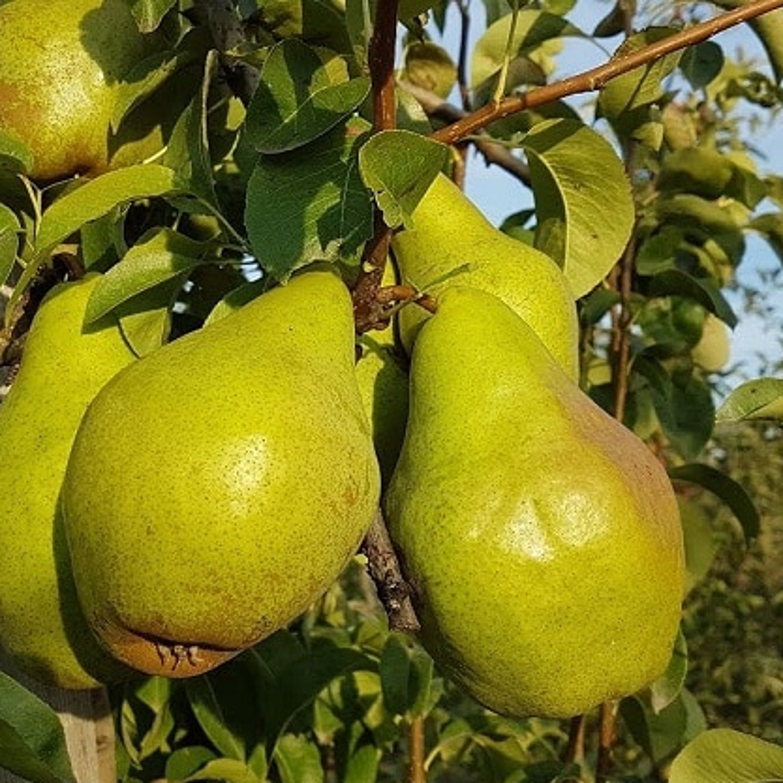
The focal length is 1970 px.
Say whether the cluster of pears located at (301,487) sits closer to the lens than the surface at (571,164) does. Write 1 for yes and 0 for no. 1
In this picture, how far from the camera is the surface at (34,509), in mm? 523 millimetres
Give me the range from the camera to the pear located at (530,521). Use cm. 50.5 centimetres
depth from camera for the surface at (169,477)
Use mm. 477 millimetres
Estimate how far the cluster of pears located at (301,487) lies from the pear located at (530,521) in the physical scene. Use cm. 6.4 centimetres
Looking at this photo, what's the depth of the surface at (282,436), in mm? 482 millimetres
